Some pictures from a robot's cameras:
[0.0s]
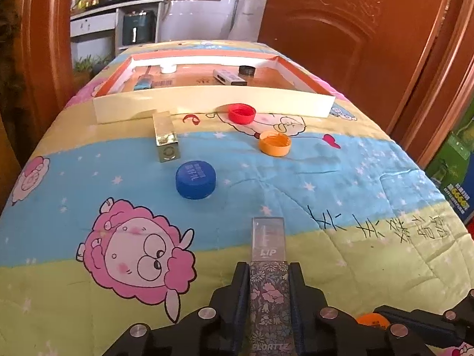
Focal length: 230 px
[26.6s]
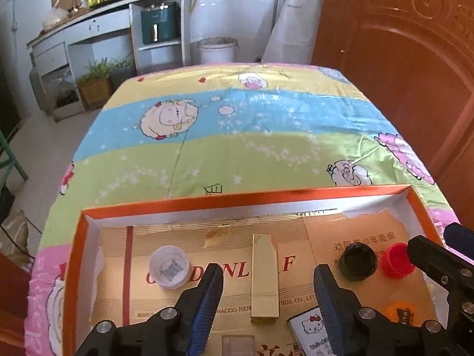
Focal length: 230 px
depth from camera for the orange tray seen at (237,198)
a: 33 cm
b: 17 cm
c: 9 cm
b: 17 cm

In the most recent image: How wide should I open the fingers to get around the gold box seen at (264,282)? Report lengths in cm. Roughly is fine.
2 cm.

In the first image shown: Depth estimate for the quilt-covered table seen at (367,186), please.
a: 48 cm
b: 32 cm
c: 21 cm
c: 21 cm

